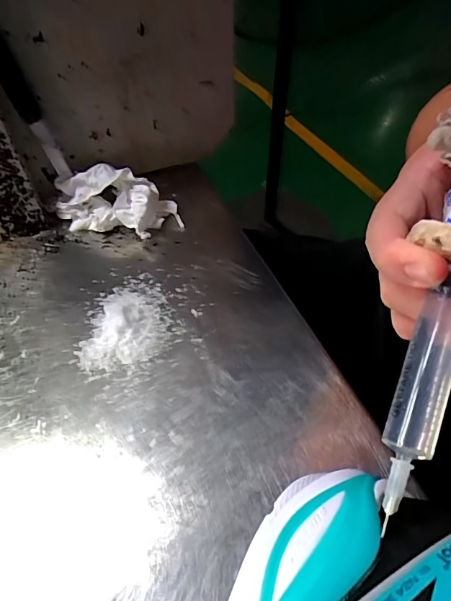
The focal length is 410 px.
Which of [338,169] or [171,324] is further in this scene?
[338,169]

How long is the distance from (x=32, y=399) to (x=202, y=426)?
0.359 ft

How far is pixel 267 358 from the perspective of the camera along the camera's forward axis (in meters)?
0.281

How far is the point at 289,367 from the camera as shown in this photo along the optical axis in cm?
27.6

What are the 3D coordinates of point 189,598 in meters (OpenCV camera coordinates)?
(-0.017, 0.141, 0.196)

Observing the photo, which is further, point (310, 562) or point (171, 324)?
point (171, 324)

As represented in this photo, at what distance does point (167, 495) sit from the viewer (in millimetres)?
223

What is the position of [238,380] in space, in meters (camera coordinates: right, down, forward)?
(0.009, 0.052, 0.269)

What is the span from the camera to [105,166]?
33.9cm

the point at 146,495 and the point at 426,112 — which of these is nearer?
the point at 146,495

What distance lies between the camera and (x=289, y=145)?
4.075 feet

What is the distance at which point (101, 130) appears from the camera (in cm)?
36.4

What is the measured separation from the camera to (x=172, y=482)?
22.8 cm

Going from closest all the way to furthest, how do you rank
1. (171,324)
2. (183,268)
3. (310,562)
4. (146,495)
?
1. (310,562)
2. (146,495)
3. (171,324)
4. (183,268)

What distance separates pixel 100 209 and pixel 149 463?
222mm

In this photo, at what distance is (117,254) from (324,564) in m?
0.275

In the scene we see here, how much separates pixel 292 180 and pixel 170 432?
1.238m

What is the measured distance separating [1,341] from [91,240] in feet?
0.369

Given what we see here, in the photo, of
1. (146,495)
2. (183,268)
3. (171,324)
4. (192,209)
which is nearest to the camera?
(146,495)

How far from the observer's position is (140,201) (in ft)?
1.120

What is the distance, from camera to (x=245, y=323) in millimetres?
298

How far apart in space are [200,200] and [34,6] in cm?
18.2

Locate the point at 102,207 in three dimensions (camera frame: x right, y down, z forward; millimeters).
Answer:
(-107, -81, 360)
